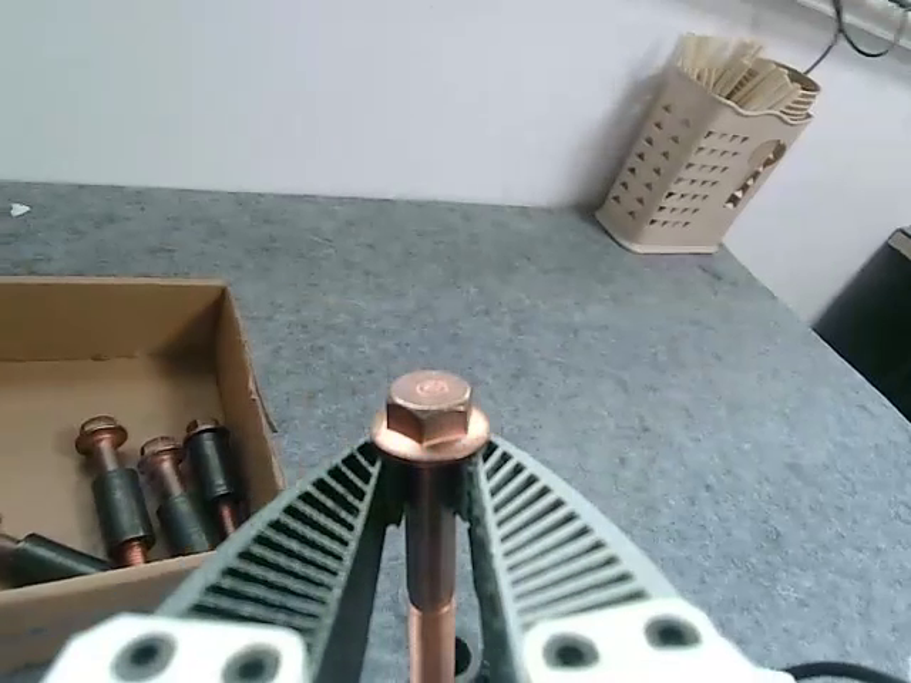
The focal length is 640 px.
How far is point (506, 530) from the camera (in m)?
0.097
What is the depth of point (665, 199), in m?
0.628
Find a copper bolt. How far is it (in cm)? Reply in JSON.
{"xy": [429, 427], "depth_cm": 11.3}
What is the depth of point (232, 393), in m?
0.309
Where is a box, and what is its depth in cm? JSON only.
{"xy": [144, 352], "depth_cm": 32.8}
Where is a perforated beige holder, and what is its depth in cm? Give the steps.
Location: (703, 155)
Edge pixels: (659, 253), (734, 106)
Apparent span = sqrt((734 - 659)^2 + (253 - 106)^2) = 165 px
Physical span: about 15.9 cm
Distance = focal length * physical span / apparent span = 640 * 15.9 / 165 = 61.7 cm
